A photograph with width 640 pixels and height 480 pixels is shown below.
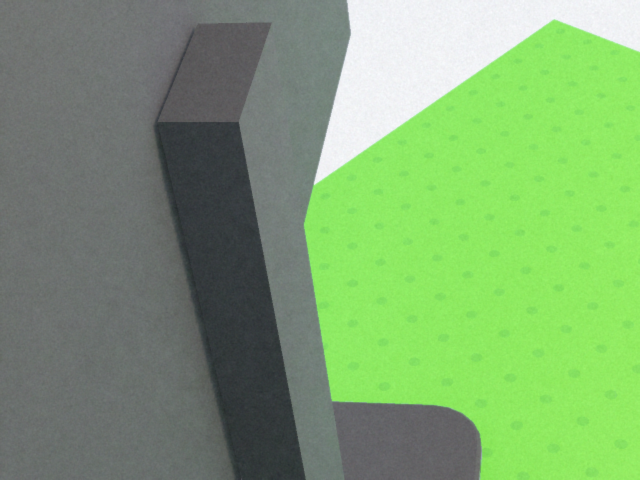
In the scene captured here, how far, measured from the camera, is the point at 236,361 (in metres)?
0.46

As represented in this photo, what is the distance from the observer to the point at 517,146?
832 mm

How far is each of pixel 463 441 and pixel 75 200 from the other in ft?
1.14

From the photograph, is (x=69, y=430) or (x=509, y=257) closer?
(x=69, y=430)

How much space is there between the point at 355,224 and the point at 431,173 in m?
0.06

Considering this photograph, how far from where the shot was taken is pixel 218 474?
0.48 metres

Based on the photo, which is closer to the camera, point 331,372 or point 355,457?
point 355,457

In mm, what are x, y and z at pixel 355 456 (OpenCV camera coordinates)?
(17, 104, 645)

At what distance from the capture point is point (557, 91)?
34.33 inches

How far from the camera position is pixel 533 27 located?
8.455ft

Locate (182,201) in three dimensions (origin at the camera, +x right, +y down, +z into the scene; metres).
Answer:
(-0.043, -0.012, 0.420)

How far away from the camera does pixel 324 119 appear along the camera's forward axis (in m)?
0.67

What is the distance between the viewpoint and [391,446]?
64.7 cm

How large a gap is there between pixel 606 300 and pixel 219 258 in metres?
0.34

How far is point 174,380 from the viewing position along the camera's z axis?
0.43 m

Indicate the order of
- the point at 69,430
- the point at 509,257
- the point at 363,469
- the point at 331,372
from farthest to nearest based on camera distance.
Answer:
1. the point at 509,257
2. the point at 331,372
3. the point at 363,469
4. the point at 69,430

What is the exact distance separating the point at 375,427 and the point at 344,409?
0.066 feet

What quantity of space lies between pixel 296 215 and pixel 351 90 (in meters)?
2.03

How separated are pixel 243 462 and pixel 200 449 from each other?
0.153 ft

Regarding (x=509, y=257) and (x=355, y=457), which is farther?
(x=509, y=257)

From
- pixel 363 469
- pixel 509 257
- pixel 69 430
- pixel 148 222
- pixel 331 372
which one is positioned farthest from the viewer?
pixel 509 257

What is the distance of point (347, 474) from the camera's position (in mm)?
637

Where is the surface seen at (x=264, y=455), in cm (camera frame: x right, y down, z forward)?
(-2.0, 7.9, 49.6)
